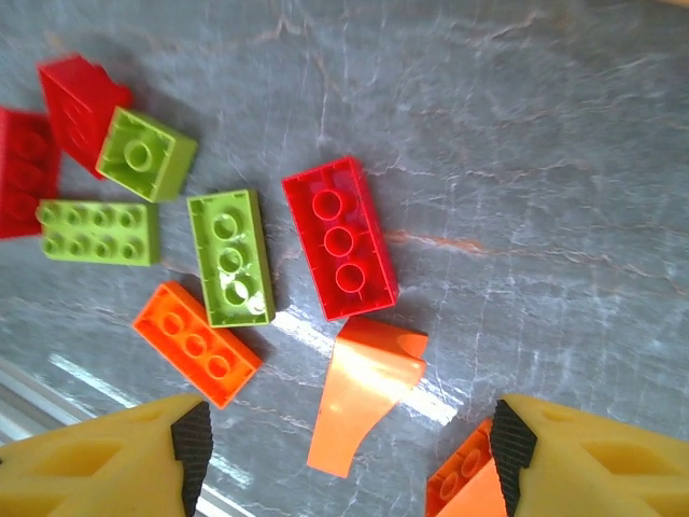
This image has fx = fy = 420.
[INFO] object width the flat orange brick near <196, 345>: 2.7 centimetres
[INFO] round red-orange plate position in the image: not visible
[INFO] orange curved wedge position in the image: <367, 388>
